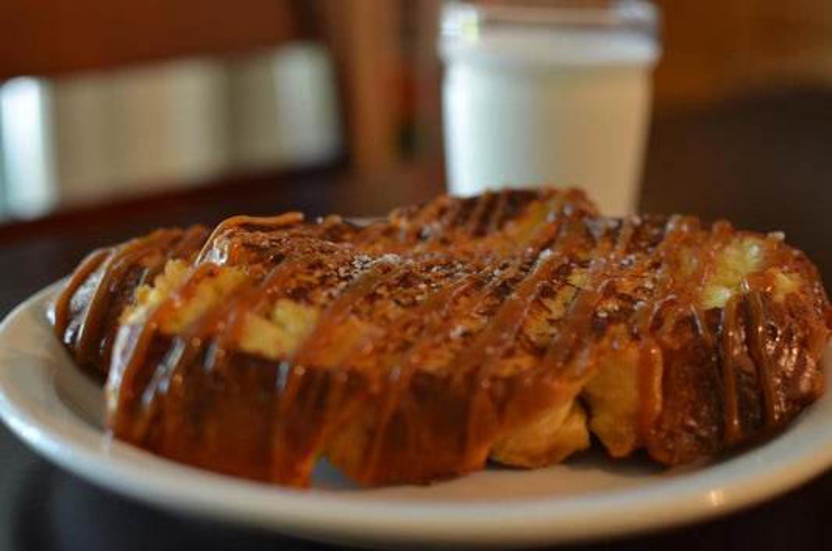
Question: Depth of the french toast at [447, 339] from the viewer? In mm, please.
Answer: 358 millimeters

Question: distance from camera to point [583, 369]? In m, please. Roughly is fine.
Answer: 0.35 meters

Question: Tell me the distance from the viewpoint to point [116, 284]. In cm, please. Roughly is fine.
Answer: 41 centimeters

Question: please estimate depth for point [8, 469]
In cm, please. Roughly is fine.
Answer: 37 centimeters

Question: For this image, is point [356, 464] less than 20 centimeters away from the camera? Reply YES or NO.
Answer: NO

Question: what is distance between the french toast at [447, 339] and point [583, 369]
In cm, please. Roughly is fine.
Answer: 4 centimeters

